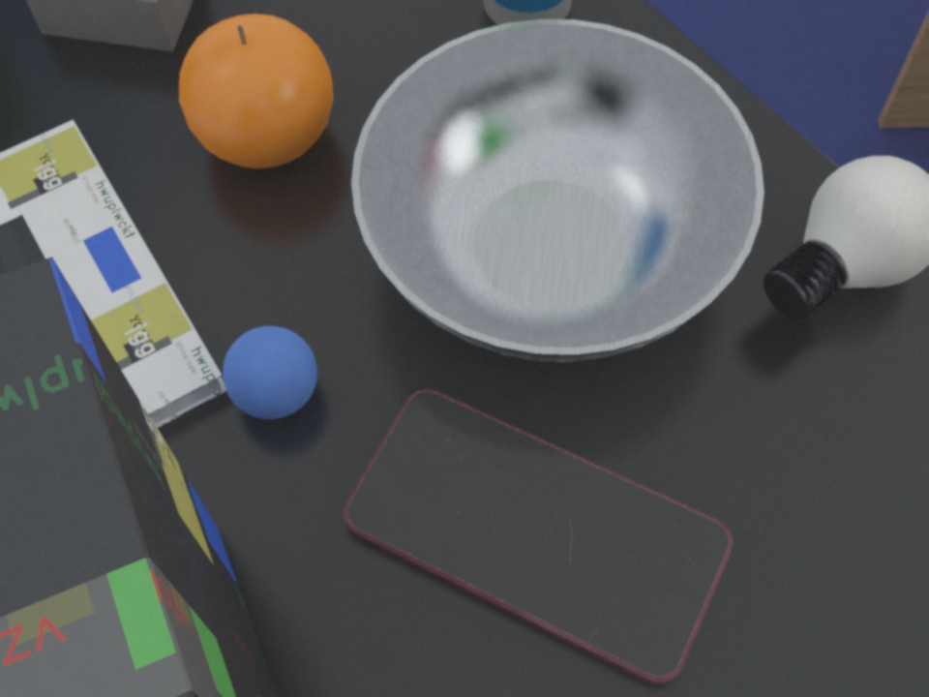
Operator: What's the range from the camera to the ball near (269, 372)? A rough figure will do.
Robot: 480 millimeters.
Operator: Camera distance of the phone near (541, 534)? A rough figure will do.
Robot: 476 millimeters.
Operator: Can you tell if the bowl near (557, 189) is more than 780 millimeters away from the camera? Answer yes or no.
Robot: No.
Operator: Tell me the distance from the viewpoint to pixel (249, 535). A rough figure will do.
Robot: 486 millimeters.
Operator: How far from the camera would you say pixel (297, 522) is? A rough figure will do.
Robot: 489 millimeters.
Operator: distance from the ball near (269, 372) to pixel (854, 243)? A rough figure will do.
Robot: 253 millimeters.
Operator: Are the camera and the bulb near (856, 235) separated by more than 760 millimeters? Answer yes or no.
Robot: No.
